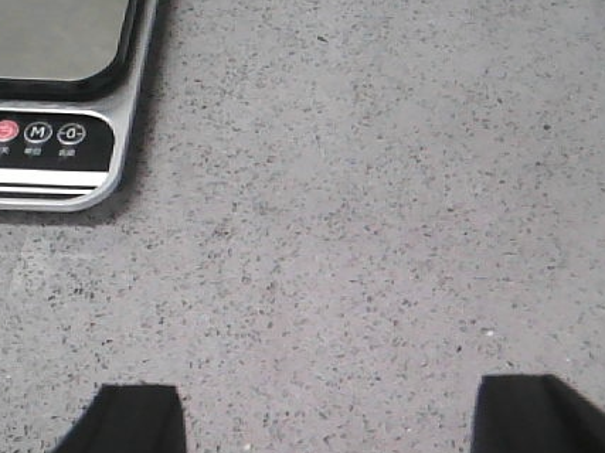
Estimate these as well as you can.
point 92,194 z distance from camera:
29 centimeters
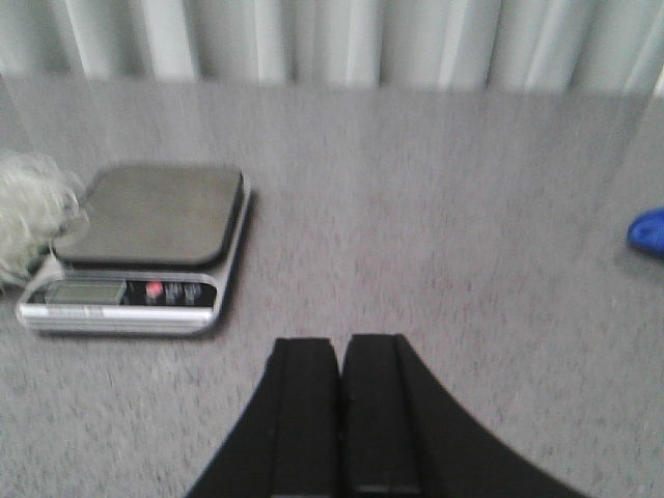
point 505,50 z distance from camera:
73 centimeters
